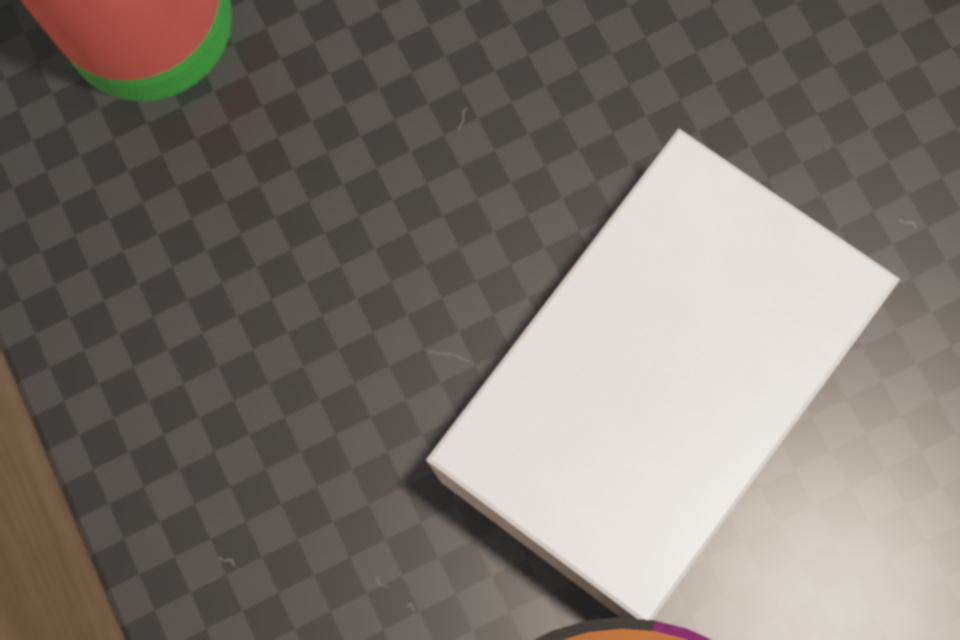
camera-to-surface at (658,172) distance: 37.2 cm
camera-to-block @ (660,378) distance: 36.2 cm
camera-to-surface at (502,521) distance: 37.2 cm
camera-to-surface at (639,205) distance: 37.1 cm
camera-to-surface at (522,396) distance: 36.3 cm
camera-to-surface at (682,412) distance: 36.0 cm
